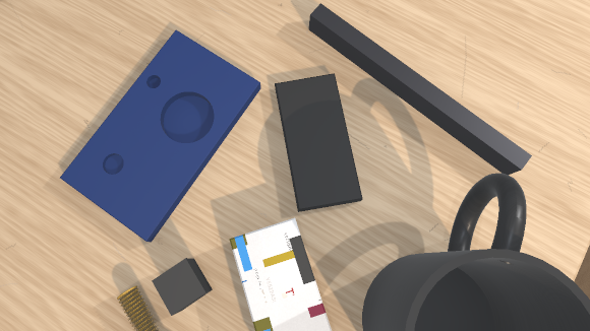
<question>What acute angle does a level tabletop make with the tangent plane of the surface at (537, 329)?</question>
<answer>Roughly 90 degrees</answer>
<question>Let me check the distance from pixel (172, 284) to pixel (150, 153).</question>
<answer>Roughly 72 millimeters</answer>
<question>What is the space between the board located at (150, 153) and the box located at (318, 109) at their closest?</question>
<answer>Roughly 8 millimeters</answer>
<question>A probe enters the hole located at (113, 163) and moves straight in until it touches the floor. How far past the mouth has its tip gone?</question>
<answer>Roughly 4 millimeters</answer>
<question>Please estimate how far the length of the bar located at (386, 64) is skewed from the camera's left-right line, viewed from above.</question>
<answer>Roughly 40 degrees</answer>
